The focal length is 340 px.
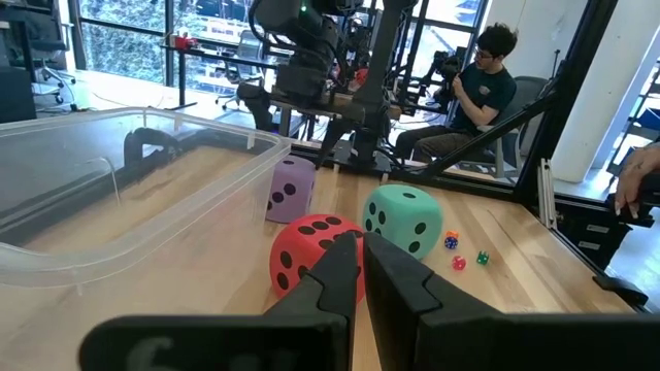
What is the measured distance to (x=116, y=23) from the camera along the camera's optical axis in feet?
13.841

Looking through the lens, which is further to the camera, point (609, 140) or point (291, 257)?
point (609, 140)

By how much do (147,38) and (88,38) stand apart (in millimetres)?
837

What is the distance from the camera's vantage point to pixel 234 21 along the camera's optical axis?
399.0cm

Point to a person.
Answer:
(485,83)

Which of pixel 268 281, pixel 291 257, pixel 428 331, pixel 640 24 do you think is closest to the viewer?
pixel 428 331

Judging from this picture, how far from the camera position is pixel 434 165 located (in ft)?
2.423

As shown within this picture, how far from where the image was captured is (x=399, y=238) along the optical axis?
421 millimetres

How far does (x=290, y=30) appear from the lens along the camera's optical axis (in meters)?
0.409

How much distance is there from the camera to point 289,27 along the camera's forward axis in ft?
1.317

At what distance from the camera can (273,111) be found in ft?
1.700

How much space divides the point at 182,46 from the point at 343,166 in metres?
4.238

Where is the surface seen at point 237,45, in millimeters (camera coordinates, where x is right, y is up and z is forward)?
(-1158, 1761, 4087)

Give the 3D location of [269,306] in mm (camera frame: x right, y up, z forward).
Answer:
(-61, -116, 328)

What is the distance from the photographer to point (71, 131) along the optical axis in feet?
1.034

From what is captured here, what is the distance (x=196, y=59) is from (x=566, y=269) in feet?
15.256

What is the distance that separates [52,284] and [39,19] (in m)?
5.332

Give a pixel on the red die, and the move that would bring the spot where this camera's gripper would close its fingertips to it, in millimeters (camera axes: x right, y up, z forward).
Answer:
(304, 253), offset (-34, -38, 190)

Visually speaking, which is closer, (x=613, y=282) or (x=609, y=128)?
(x=613, y=282)
